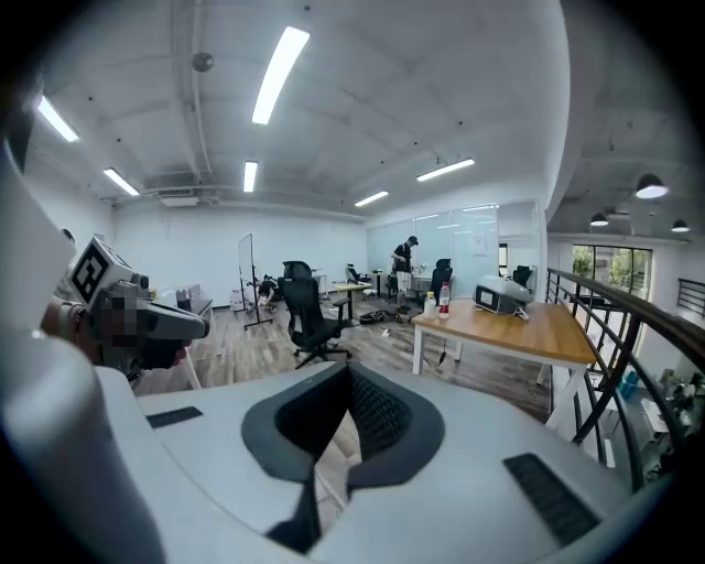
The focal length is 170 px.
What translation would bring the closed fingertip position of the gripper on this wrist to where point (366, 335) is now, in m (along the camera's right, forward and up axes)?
(0.257, 2.461, -0.821)

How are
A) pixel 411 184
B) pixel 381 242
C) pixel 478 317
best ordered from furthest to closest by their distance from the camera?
1. pixel 381 242
2. pixel 411 184
3. pixel 478 317

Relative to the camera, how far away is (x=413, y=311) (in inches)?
141.75

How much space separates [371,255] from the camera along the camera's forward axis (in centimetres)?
631.4

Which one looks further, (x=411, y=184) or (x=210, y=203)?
(x=411, y=184)

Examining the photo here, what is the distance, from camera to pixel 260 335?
2.580 metres

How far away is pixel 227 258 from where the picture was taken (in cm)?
411.5

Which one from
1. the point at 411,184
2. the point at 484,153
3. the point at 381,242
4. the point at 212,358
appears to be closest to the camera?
the point at 212,358

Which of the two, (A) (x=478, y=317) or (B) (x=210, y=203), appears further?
(B) (x=210, y=203)

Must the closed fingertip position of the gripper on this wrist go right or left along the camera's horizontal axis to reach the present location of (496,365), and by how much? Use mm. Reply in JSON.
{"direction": "right", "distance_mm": 1635}

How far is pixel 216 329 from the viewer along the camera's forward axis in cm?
267.9

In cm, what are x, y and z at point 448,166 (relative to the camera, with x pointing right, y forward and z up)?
(185.9, 251.8, 215.3)

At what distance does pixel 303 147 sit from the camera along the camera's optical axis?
309.1 centimetres

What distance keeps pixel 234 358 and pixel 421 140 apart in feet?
17.336

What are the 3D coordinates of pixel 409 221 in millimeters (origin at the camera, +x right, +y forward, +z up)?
(1821, 4848, 1821)

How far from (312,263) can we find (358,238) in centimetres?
216.3

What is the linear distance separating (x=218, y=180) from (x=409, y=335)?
223.13 inches

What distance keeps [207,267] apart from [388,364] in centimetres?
506.2

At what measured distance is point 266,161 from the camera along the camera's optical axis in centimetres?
334.4

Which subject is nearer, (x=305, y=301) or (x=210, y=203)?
(x=305, y=301)

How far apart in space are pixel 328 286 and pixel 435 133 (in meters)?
5.307

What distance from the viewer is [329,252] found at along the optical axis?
228.68 inches

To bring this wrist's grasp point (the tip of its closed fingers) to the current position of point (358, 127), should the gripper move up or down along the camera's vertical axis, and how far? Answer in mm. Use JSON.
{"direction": "up", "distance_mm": 3108}

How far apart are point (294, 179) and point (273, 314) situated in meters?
3.971

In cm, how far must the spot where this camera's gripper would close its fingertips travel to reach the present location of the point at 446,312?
110.0

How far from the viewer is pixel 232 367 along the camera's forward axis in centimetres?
161.9

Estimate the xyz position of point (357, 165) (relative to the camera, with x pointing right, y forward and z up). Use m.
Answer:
(0.193, 4.087, 3.191)
